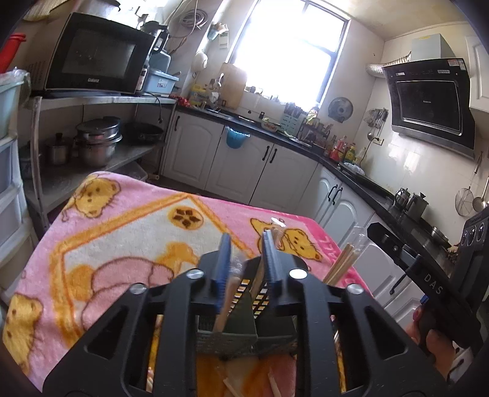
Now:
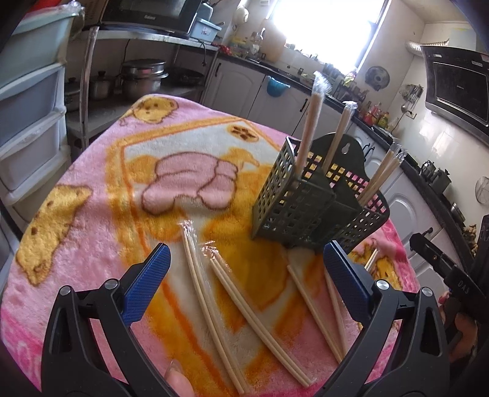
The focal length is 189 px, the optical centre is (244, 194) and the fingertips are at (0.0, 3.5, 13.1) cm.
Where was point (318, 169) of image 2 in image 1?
[245, 294]
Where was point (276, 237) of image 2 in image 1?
[210, 355]
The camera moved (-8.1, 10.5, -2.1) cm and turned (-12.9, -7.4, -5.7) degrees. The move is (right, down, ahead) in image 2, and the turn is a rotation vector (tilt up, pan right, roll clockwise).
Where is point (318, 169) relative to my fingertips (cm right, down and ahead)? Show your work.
In image 1: (245, 294)
Lens distortion: too large to triangulate
Depth ~ 24.2 cm
Right of the camera ~ 10.2 cm
Down from the camera ~ -3.5 cm
From the fingertips = (right, down, depth) - fingertips = (10.2, -3.5, 24.2) - (0.0, 3.5, 13.1) = (10.2, -7.0, 11.1) cm
Would the fingertips close on that exact spot? no
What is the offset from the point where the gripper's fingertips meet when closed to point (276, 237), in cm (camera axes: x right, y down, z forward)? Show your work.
In image 1: (210, 355)
Lens distortion: too large to triangulate
Depth ~ 25.0 cm
Right of the camera ~ 4.4 cm
Down from the camera ~ 5.8 cm
From the fingertips = (right, down, depth) - fingertips = (4.4, 5.8, 25.0) - (0.0, 3.5, 13.1) = (4.4, 2.3, 11.9) cm
Would the fingertips close on that exact spot? no
